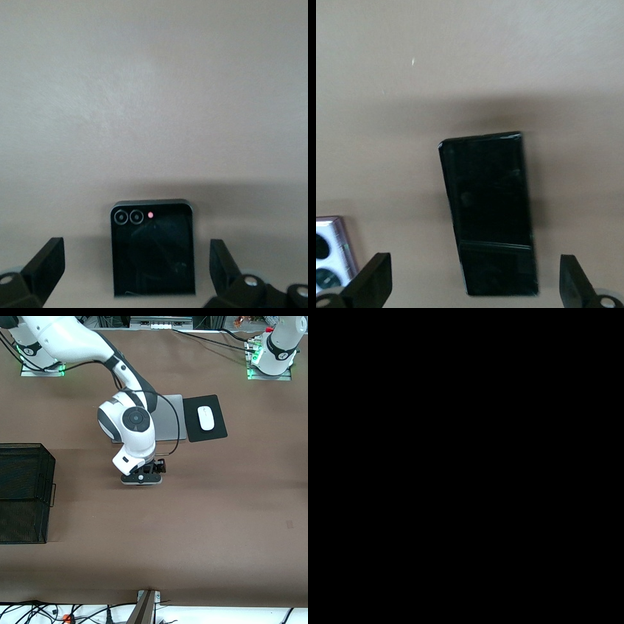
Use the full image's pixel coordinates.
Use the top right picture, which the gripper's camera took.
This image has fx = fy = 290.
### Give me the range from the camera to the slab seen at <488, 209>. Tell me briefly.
The slab seen at <488, 209> is at a depth of 241 millimetres.

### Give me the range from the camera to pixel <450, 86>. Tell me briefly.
Pixel <450, 86> is at a depth of 233 millimetres.

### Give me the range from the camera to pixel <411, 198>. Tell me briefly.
Pixel <411, 198> is at a depth of 271 millimetres.

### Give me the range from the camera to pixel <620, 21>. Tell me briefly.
Pixel <620, 21> is at a depth of 195 millimetres.

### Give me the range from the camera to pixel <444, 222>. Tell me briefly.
Pixel <444, 222> is at a depth of 272 millimetres.

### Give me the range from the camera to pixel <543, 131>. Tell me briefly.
Pixel <543, 131> is at a depth of 229 millimetres.

